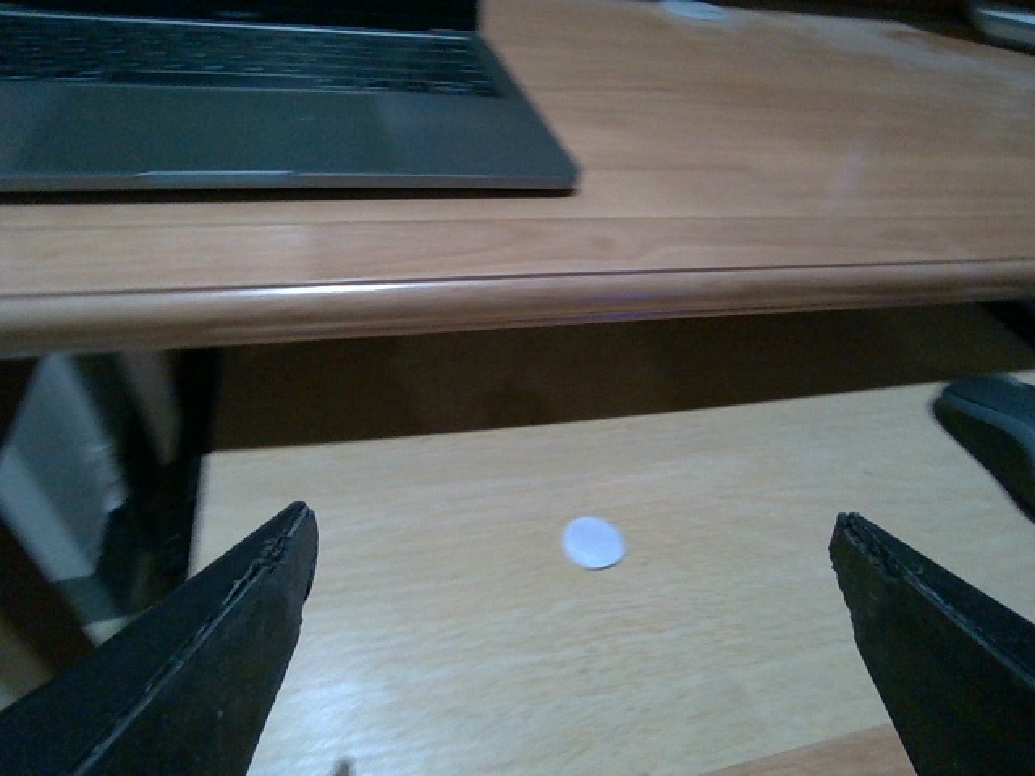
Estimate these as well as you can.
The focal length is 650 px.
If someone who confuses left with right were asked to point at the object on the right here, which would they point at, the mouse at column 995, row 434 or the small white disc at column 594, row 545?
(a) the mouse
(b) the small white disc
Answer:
b
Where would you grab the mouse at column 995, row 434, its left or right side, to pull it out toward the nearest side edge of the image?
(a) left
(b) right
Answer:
b
